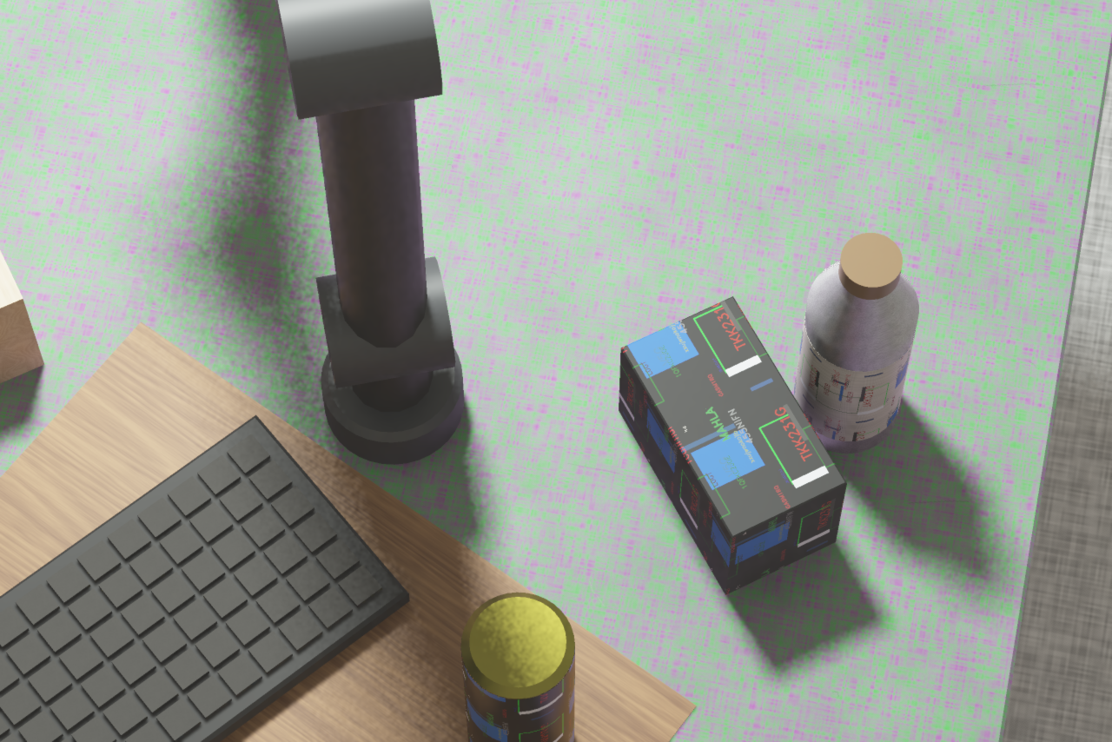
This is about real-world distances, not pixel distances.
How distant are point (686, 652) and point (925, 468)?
0.163m

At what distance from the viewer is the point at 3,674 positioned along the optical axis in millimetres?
1590

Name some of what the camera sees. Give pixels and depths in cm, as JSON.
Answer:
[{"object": "bottle", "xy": [857, 345], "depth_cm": 155.8}, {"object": "box", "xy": [730, 445], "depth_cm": 158.3}]

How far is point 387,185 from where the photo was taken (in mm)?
1402

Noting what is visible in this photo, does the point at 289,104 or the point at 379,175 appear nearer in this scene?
the point at 379,175

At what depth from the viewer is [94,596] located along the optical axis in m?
1.609

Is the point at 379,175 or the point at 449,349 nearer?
the point at 379,175

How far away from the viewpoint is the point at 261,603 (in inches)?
63.26

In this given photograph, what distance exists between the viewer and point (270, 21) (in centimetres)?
178.3

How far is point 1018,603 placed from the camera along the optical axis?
1.625 metres

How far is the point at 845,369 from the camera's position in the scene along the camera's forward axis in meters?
1.577

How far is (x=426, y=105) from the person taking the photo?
1758mm

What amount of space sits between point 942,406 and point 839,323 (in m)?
0.143

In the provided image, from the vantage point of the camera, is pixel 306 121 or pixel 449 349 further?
pixel 306 121

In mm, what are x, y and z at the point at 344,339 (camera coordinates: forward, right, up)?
(1562, -104, 16)

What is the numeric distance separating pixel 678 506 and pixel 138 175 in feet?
1.164

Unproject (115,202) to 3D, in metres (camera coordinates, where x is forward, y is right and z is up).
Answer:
(1.731, -0.240, 0.092)

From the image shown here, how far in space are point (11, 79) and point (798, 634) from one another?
0.540 m
